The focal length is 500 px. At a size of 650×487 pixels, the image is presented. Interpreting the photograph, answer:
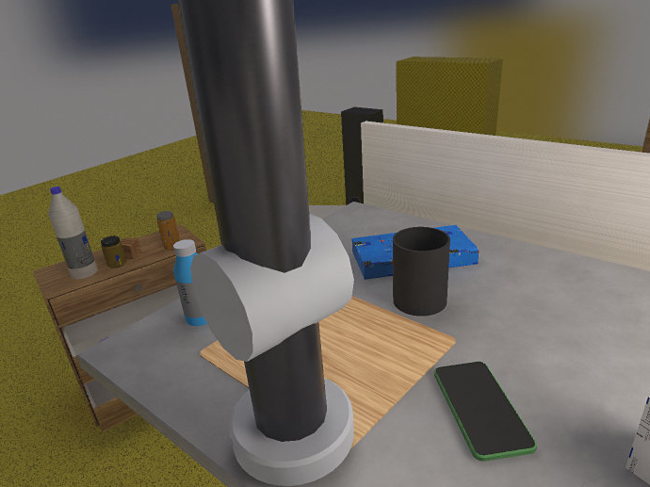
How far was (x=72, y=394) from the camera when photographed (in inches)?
79.20

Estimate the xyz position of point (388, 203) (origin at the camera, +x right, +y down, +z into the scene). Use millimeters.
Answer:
(149, -92, 1170)

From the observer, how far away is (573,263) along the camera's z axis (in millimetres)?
845

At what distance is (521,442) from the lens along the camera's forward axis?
1.690ft

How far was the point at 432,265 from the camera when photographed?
702 mm

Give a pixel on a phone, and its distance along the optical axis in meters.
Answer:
(483, 412), 0.555 meters

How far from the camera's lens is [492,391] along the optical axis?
0.583 meters

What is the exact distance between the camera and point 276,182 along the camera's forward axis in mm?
377

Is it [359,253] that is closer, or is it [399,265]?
[399,265]

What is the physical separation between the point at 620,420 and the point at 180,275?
58.2cm

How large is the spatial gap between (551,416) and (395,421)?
0.572ft

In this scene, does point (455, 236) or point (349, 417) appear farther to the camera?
point (455, 236)

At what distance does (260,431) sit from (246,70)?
0.361 meters

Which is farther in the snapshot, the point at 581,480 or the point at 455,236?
the point at 455,236

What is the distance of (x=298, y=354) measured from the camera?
0.457 metres

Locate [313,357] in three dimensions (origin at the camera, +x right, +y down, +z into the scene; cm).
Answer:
(-1.1, 11.0, 47.4)

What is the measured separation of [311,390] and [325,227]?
0.163 meters

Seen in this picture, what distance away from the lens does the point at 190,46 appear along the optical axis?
34.2 cm

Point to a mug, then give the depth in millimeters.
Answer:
[420,270], 706 millimeters
